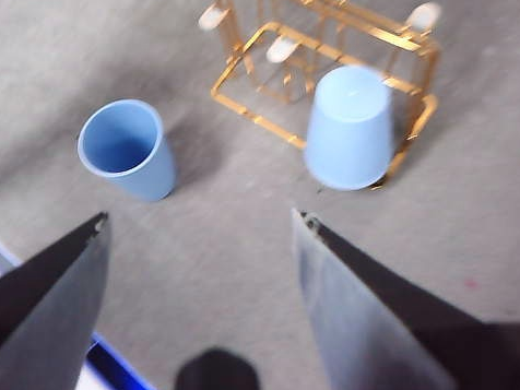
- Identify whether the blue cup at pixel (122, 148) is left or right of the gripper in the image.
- The blue cup at pixel (122, 148)? left.
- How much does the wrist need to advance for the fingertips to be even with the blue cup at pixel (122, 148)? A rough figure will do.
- Still 39 cm.
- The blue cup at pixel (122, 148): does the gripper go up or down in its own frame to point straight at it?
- Go down.
